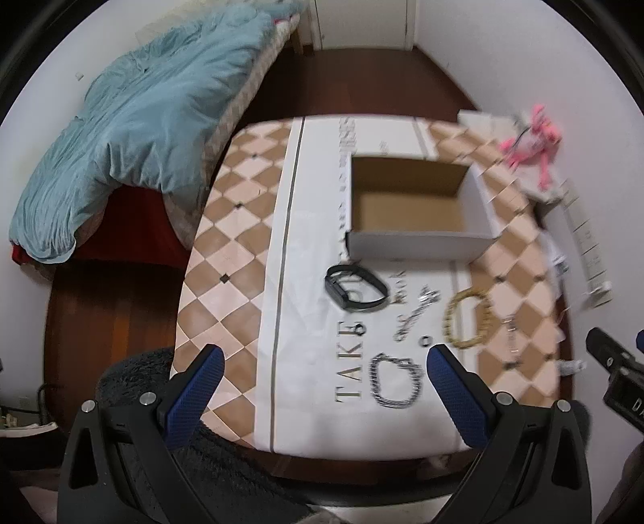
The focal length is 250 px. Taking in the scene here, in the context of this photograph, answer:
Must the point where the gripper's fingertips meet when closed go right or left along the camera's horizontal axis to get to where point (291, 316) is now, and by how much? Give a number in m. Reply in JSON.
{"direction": "left", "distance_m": 0.039}

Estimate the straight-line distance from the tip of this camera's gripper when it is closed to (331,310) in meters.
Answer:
0.168

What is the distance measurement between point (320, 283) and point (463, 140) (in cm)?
40.8

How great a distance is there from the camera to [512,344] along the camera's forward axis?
0.252 metres

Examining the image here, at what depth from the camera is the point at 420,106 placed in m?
1.117

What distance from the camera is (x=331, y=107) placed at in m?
1.149

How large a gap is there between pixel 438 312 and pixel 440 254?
7.3 centimetres

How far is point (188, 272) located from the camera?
0.338 meters

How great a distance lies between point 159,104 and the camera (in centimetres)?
31.9

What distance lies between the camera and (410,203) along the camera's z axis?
1.114 feet

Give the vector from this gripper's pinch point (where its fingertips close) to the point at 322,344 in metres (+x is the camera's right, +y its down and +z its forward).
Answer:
(-0.002, 0.048, 0.153)

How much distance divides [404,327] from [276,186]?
0.286 metres

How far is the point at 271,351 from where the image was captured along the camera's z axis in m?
0.286

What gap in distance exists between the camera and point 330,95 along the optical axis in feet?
3.956

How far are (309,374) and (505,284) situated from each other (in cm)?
29.2

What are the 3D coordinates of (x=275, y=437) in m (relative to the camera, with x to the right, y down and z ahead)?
(-0.058, 0.196, 0.246)

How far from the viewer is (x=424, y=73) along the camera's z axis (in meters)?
1.297

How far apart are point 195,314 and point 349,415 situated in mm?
242

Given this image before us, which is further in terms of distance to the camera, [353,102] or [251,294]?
[353,102]

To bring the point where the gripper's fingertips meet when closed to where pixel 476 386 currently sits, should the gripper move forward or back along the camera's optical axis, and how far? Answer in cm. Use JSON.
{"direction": "back", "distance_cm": 5.8}

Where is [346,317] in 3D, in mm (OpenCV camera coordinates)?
(27, 52, 293)

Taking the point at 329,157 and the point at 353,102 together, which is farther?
the point at 353,102

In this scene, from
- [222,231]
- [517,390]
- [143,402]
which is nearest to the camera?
[143,402]

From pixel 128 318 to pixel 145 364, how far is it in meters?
0.796

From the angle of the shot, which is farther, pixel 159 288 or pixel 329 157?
pixel 159 288

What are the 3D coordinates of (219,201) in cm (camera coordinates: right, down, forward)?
(-17.6, -12.3, 38.1)

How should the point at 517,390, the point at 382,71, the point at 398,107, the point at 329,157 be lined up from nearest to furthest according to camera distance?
the point at 517,390 → the point at 329,157 → the point at 398,107 → the point at 382,71
